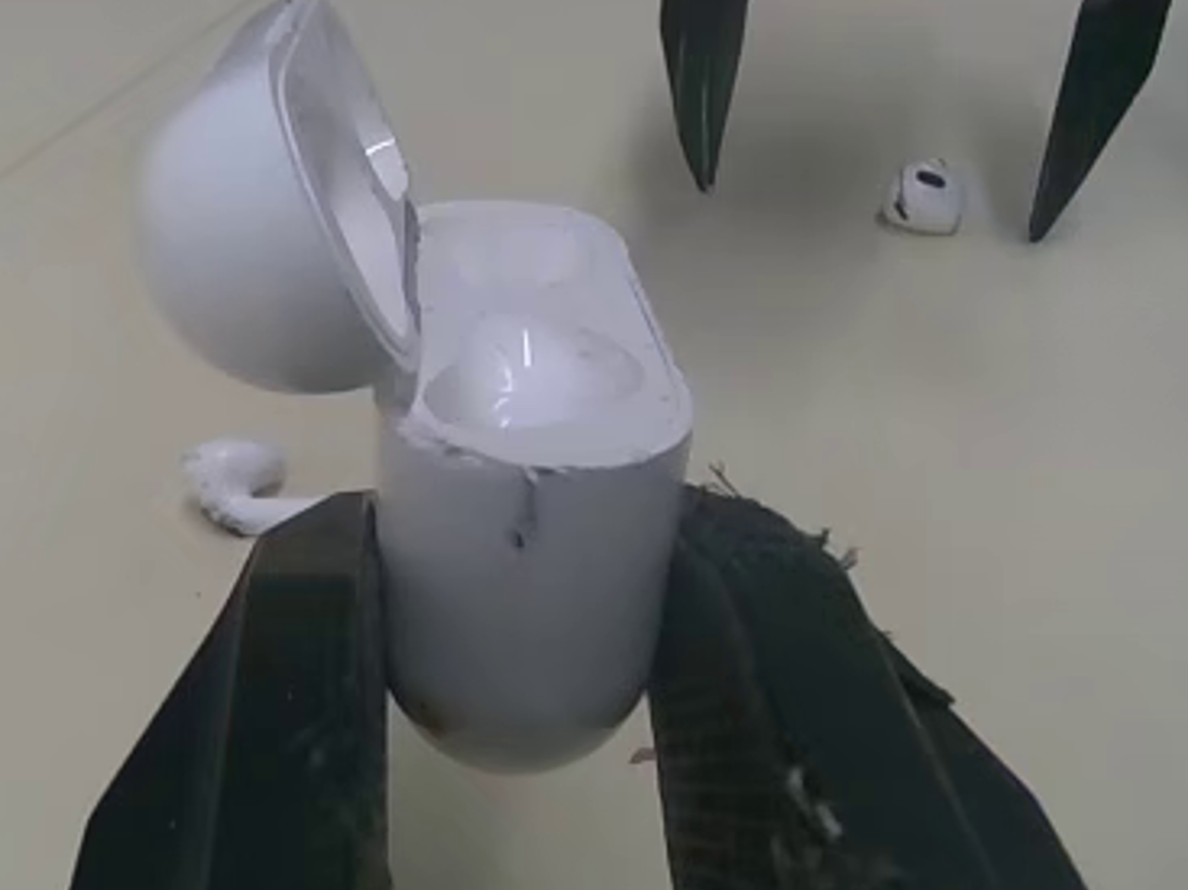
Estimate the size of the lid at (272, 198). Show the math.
Actual size ~ 2.5 cm
Edges: (261, 10), (285, 388)
Size in pixels = sqrt((285 - 261)**2 + (388 - 10)**2) = 379 px
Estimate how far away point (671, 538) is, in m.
0.08
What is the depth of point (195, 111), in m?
0.08
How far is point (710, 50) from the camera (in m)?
0.27
